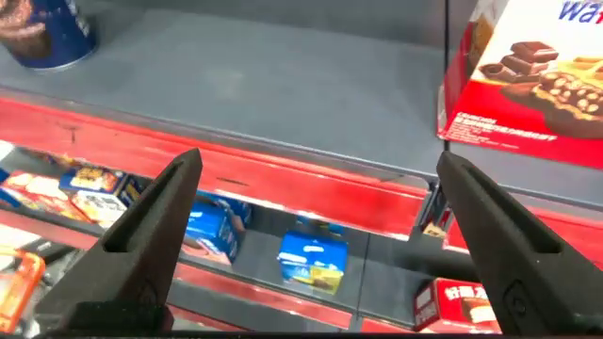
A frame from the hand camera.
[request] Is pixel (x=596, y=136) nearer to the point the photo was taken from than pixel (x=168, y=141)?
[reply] Yes
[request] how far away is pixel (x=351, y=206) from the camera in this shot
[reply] 21.8 centimeters
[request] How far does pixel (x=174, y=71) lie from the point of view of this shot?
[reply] 26.0 centimeters
